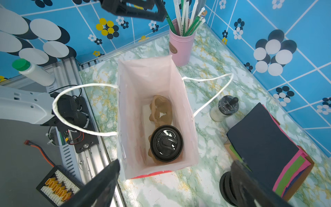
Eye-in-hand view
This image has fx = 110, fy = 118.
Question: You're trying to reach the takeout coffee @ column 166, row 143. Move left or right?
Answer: Left, as far as I can tell.

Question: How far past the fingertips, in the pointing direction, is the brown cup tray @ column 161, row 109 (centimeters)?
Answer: 34 centimeters in the pointing direction.

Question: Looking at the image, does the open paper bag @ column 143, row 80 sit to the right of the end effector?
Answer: no

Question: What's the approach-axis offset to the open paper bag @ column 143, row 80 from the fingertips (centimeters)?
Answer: Looks like 24 centimeters.

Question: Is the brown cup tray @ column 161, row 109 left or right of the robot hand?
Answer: left

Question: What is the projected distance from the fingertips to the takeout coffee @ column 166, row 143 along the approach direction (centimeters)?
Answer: 16 centimeters in the pointing direction.

